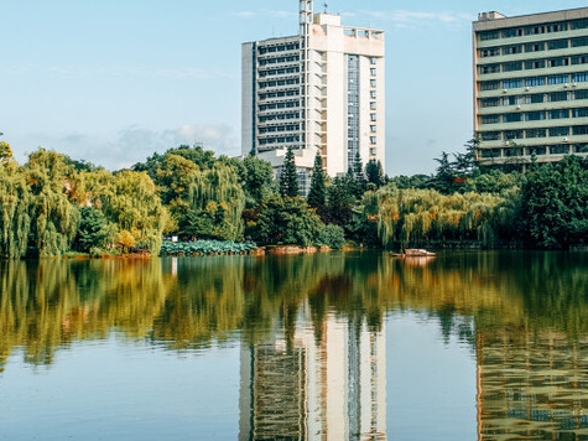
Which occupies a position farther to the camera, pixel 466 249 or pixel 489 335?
pixel 466 249

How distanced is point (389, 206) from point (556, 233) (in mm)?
14181

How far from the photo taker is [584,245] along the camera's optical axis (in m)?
72.4

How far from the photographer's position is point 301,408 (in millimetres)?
12524

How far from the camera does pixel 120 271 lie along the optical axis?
1830 inches

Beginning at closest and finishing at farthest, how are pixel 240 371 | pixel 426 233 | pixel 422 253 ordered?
pixel 240 371 → pixel 422 253 → pixel 426 233

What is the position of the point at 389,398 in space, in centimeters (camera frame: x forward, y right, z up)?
(1309, 129, -237)

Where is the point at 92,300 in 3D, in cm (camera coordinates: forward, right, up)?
(2968, -581, -230)

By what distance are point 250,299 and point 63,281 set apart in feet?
37.8

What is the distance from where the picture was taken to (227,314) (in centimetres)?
2489

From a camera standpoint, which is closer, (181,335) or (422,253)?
(181,335)

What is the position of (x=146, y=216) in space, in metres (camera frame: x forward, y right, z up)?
(62.17, -8.98, 0.32)

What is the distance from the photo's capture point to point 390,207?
78.9 metres

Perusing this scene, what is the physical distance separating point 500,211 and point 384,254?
1052cm

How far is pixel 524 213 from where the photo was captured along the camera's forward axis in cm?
7416

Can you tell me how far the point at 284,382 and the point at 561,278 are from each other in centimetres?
2557

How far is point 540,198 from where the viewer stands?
7191 cm

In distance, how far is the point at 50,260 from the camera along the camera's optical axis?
2179 inches

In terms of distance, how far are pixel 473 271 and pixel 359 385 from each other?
103 ft

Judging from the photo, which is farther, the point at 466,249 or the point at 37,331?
the point at 466,249

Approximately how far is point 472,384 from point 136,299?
59.1 feet

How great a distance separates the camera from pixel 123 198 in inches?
2445

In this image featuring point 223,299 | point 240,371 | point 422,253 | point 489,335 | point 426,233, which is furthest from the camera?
point 426,233
